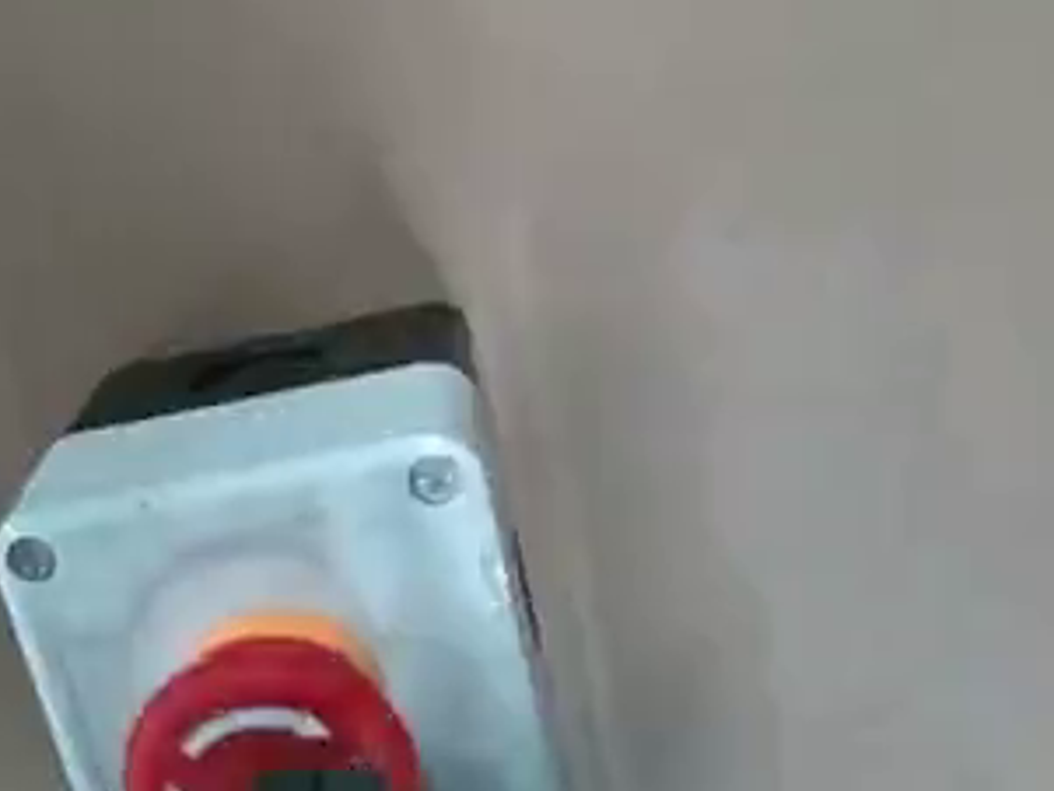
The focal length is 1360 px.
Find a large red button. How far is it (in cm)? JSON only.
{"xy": [267, 740], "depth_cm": 17.7}
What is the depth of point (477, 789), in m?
0.20
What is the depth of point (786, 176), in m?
0.24
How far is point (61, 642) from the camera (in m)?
0.20
